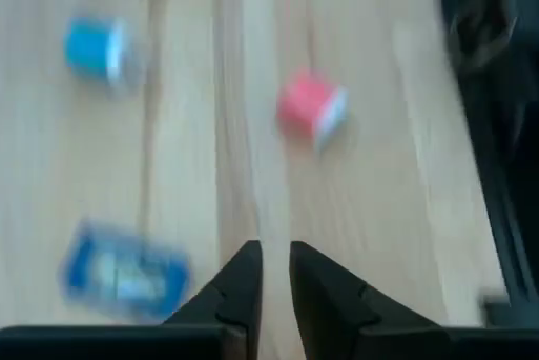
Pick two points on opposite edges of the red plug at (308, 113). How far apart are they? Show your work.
Actual size ≈ 4.0 cm
Opposite edges: (298, 136), (325, 80)
Size in pixels = √((325 - 298)² + (136 - 80)²) = 62 px
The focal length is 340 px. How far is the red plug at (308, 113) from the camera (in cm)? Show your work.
Depth = focal length · actual size / size in pixels = 340 · 4.0 / 62 = 21.9 cm
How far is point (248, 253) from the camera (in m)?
0.095
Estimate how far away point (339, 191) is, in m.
0.223
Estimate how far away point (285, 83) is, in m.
0.242
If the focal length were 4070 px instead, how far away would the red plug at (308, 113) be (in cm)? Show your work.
Depth = focal length · actual size / size in pixels = 4070 · 4.0 / 62 = 262.6 cm
